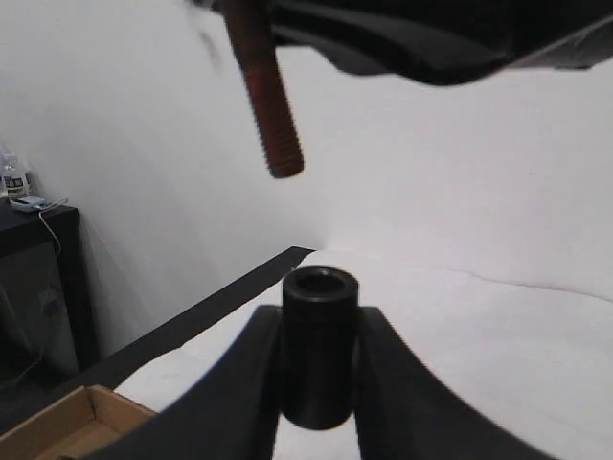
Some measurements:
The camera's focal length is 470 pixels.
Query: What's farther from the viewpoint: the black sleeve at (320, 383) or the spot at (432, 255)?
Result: The spot at (432, 255), it's more distant.
